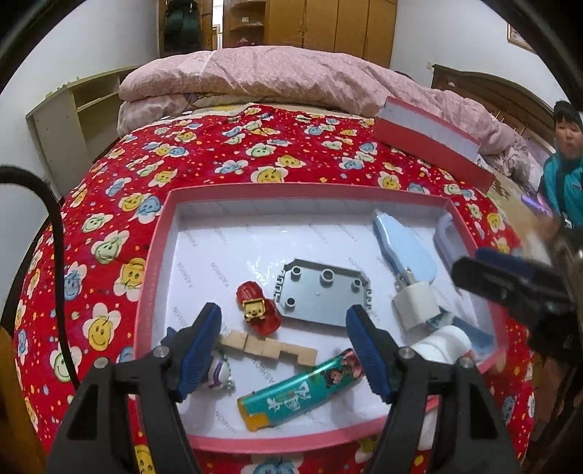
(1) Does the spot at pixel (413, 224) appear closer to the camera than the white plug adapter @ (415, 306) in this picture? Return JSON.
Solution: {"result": false}
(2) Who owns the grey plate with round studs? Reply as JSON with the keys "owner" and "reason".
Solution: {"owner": null, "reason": "The photo doesn't show who the plate belongs to."}
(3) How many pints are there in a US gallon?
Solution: Eight pints
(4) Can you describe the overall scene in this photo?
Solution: A shallow box with a pinkish-red rim and a white inside holds a mix of small objects, and it sits on a red cloth printed with cartoon faces. Black gripper fingers reach in from the bottom of the picture. Behind are a bed with a pink cover and some wooden furniture, and a person is partly visible at the right.
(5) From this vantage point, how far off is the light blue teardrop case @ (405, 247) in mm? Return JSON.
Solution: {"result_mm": 171}
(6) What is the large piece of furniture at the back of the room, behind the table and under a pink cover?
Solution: A bed
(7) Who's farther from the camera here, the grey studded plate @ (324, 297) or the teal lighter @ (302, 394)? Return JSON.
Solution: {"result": "grey studded plate"}
